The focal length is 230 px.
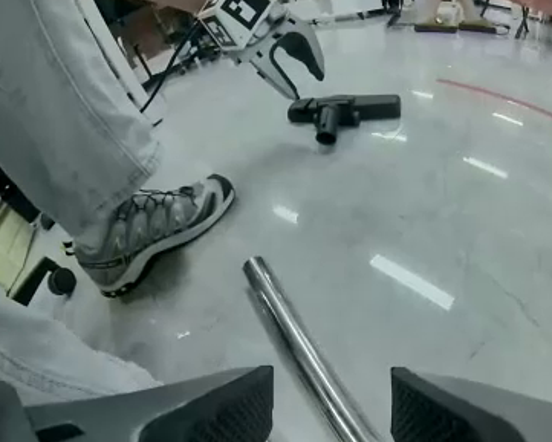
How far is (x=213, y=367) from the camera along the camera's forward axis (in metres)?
0.240

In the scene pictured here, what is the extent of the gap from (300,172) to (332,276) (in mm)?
215

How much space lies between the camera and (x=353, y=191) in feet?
1.096

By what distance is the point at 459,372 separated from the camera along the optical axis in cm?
14.0

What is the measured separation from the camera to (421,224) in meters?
0.257

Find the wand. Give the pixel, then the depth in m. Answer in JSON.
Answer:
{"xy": [305, 354], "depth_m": 0.211}

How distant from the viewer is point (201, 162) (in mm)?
577

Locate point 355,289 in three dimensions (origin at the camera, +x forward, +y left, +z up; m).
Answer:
(0.237, -0.087, -0.076)

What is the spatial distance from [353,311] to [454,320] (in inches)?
4.26

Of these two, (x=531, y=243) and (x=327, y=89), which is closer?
(x=531, y=243)

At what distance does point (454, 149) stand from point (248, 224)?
0.375 m

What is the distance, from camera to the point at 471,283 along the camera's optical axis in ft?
0.610

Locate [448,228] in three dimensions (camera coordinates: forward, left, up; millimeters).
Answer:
(238, -214, -4)

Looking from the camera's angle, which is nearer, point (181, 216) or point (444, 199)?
point (444, 199)

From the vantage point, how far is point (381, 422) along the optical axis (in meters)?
0.143

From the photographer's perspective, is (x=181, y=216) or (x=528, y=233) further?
(x=181, y=216)

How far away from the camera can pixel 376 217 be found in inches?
11.39

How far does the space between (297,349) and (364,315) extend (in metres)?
0.080
